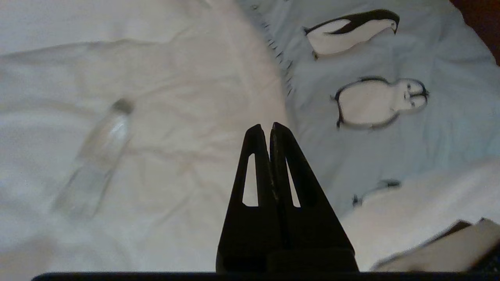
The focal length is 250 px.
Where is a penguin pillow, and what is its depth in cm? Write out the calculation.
Location: (372, 100)
Edges: (379, 77), (379, 127)
Span in pixels = 127 − 77 = 50 px
Physical span ≈ 6.7 cm
Depth = focal length × physical span / span in pixels = 250 × 6.7 / 50 = 33.5 cm
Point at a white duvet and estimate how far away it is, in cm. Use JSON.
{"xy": [172, 54], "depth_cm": 58.4}
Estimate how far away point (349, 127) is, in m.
0.338
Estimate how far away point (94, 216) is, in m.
0.441
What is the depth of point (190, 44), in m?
0.598
